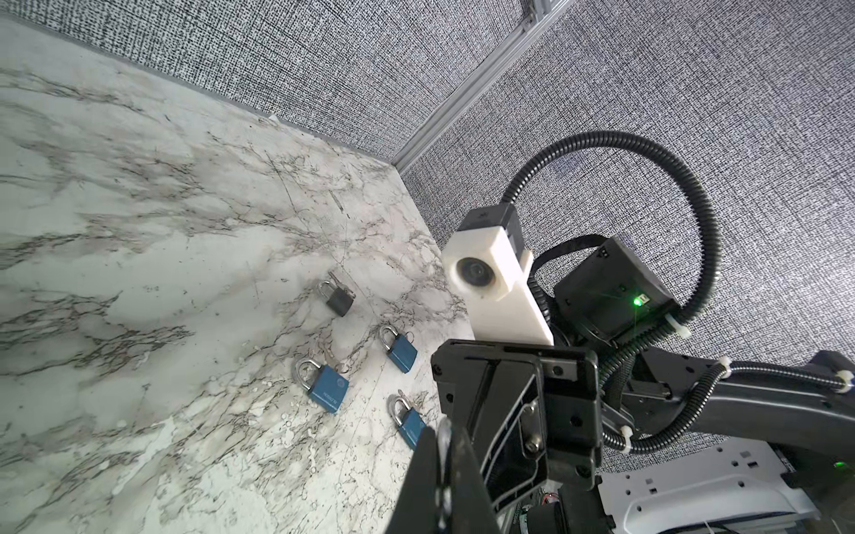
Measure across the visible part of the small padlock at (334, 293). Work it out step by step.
Actual size ≈ 5.2 cm
Opposite edges: (321, 281), (350, 307)
Size in pixels = √((350 - 321)² + (307 - 281)²) = 39 px
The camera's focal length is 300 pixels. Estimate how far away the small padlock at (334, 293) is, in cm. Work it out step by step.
Depth = focal length × actual size / size in pixels = 300 × 5.2 / 39 = 40.0 cm
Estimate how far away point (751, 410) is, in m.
0.25
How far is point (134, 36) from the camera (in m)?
0.36
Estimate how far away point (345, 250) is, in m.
0.48
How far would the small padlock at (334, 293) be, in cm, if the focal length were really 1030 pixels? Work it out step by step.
Depth = focal length × actual size / size in pixels = 1030 × 5.2 / 39 = 137.3 cm
